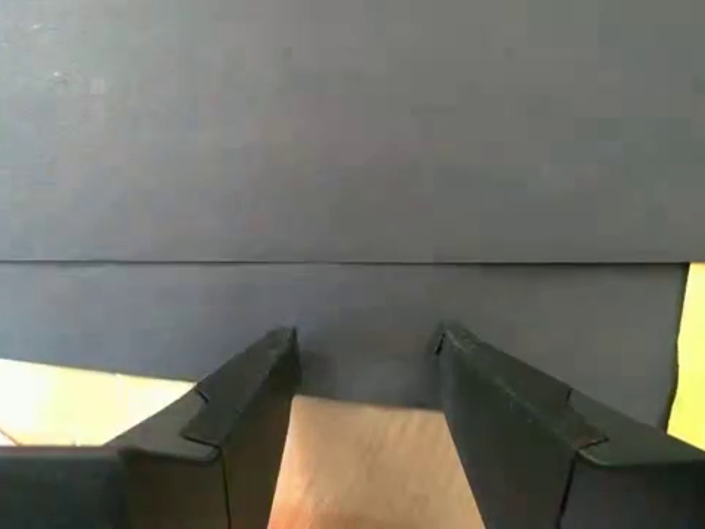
**Could you estimate how far the surface at (442,227) is from the camera? I need it in centimeters. No need to be exact. Digits only.**
11

**Range to the surface at (238,272)? I need it in centimeters. No need to be exact. Digits only.**
11

**Checking: how far is the surface at (102,102) from the surface at (238,272)? I need it in centimeters. No need to be exact. Digits only.**
6

